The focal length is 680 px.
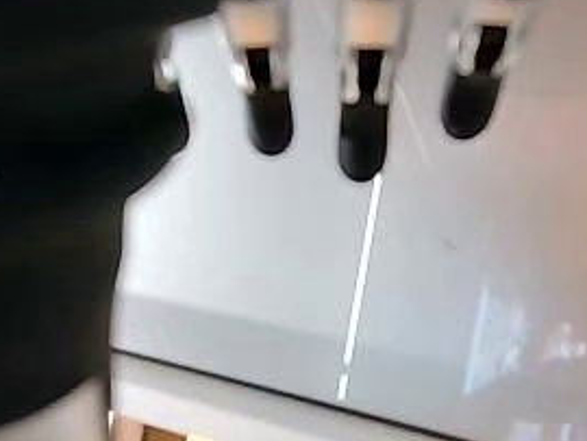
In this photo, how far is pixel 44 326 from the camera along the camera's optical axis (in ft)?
0.224

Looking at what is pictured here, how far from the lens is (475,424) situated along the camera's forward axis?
12.57 inches

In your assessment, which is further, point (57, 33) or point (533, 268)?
point (533, 268)

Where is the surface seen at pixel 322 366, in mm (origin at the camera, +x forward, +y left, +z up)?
(353, -16, -77)

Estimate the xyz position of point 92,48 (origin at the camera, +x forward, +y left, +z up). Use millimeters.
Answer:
(60, 17, 14)

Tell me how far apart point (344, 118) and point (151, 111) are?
0.345ft

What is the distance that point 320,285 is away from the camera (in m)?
0.363

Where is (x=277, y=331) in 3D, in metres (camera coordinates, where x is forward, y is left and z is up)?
(0.368, 0.008, -0.061)

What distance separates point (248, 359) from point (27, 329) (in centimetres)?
31.0

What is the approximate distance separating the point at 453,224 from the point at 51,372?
0.953 ft

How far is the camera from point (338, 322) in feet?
1.167

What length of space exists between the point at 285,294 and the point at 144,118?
1.010 ft

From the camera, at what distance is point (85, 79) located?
61mm

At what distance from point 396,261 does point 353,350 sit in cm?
5.1

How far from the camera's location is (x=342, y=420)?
32.8 centimetres

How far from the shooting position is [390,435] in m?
0.311

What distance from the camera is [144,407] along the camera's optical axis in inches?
12.55

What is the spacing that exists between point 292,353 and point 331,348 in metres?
0.022

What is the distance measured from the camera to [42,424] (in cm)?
7.4

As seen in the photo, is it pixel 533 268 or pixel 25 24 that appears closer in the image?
pixel 25 24
